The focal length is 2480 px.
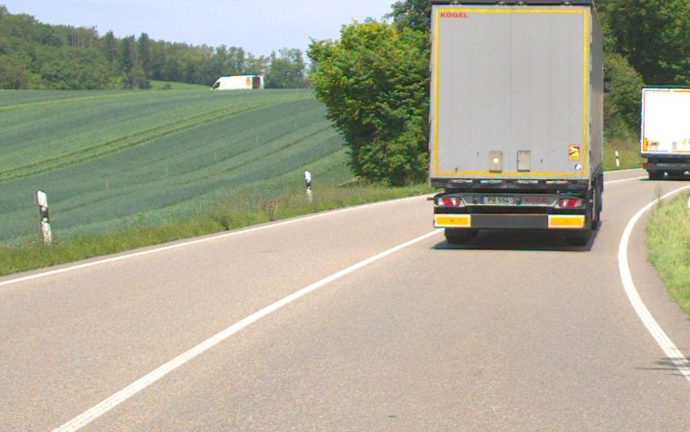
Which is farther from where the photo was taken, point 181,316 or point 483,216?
point 483,216

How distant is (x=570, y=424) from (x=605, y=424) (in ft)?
0.65

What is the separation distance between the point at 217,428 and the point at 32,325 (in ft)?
27.2

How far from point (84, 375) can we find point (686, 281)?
1360 cm

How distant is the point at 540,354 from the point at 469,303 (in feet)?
21.5

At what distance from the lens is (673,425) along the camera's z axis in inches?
558

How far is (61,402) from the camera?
15211 mm

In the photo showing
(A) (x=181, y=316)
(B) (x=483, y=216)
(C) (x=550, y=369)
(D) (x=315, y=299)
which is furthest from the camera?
(B) (x=483, y=216)

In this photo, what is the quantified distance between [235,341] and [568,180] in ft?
60.1

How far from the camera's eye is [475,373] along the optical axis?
17.4m

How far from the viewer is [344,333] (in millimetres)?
21095

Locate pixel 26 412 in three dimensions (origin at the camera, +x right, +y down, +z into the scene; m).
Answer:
(-1.86, 1.14, 14.63)

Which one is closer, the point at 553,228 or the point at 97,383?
the point at 97,383

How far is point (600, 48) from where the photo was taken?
37490 mm

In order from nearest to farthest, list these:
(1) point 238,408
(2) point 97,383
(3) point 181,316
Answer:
(1) point 238,408 < (2) point 97,383 < (3) point 181,316

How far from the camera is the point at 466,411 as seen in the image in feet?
48.7

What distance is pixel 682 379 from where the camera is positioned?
56.2ft

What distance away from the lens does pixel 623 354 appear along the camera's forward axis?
19002 millimetres

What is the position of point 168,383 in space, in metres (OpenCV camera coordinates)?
(-1.16, 1.09, 16.37)

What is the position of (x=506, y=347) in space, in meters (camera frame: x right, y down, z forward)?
(1.28, 1.04, 19.71)

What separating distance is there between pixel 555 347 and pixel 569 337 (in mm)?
879

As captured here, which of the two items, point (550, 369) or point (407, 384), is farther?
point (550, 369)

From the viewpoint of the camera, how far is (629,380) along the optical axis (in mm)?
16876
